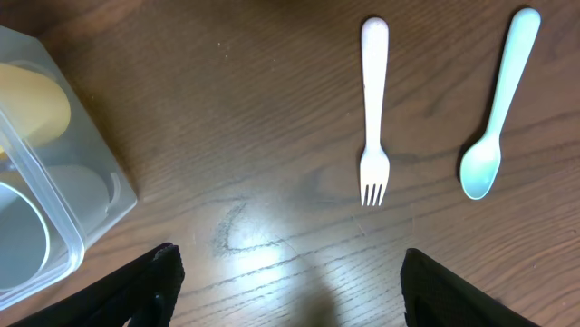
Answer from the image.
> Would the pale blue spoon at (494, 118) mostly fit inside a crop of the image's right half?
yes
> Looking from the camera, where would a wedge on the white fork at (373, 108) stop it from drifting sideways into the pale blue spoon at (494, 118), right or left?
right
> Which edge of the white fork at (373, 108), right or left as the camera sees it, should a person grab to hold it at the end nearest the gripper?
left
